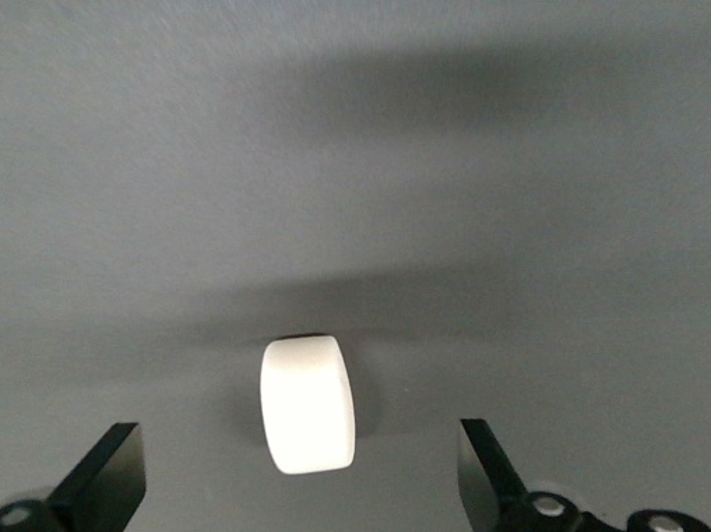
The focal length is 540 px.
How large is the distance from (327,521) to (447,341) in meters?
0.13

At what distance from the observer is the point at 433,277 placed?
24.2 centimetres

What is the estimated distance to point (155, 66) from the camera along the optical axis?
204mm

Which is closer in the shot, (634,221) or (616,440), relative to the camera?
(634,221)

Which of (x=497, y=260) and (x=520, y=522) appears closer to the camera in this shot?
(x=520, y=522)

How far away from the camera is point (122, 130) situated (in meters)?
0.21

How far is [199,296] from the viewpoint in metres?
0.24

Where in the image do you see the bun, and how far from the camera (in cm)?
[308,404], 22.2 cm

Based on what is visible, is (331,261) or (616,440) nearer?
(331,261)

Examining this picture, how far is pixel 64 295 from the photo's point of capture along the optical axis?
240 millimetres

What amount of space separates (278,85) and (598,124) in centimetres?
12.9

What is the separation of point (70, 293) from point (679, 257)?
27.3cm

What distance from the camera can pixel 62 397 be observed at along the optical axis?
26.2cm

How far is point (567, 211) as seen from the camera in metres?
0.23

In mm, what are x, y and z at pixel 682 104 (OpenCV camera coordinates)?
(130, -64, 216)

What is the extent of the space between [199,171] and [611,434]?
0.781 ft

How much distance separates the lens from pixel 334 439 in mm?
226

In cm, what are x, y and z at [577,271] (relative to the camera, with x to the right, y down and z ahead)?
(9.8, 0.2, 24.3)
